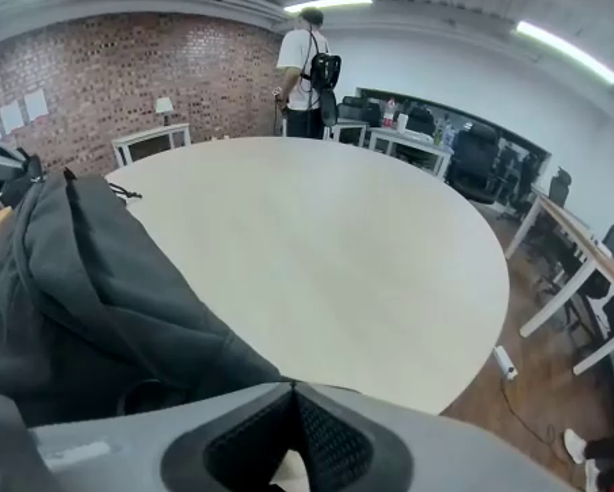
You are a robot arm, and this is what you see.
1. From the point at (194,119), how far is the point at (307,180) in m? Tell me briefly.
It's about 3.368 meters.
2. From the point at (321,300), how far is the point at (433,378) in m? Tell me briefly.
It's about 0.100 meters.
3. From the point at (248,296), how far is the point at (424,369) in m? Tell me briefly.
It's about 0.143 meters.
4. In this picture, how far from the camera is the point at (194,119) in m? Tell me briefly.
Roughly 2.687 meters.
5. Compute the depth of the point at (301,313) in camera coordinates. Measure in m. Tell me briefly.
I'd say 0.147 meters.
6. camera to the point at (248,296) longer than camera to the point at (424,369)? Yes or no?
yes
